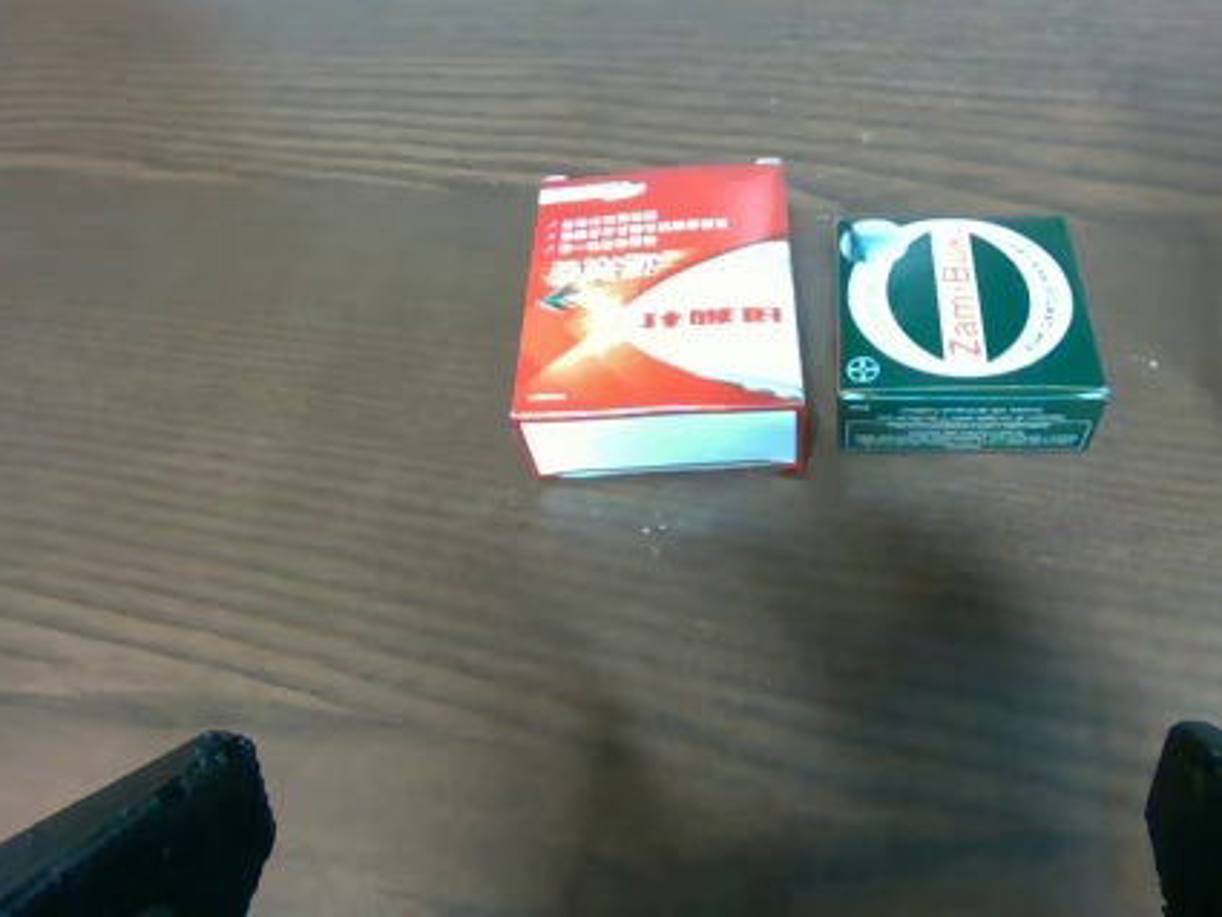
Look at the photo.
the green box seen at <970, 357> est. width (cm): 6.0
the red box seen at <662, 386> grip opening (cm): 7.0
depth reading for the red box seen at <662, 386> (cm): 22.7
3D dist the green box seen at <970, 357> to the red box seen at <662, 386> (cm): 7.5
